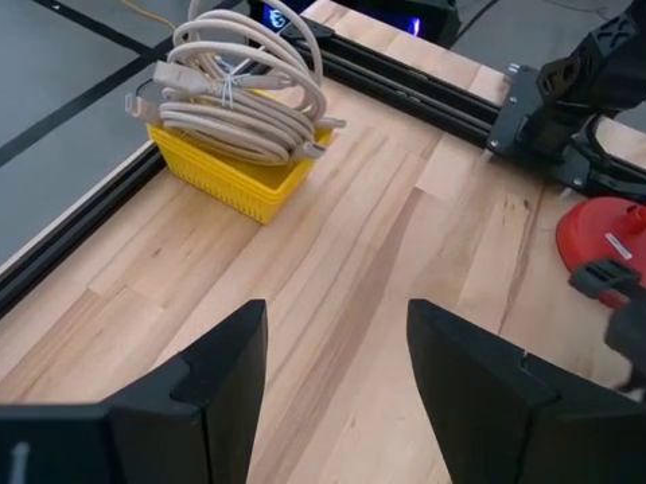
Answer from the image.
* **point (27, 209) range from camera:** 138.8 cm.
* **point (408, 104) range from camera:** 59.4 cm.
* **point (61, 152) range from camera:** 154.8 cm.
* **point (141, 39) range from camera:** 202.1 cm.
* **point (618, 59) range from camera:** 43.2 cm.
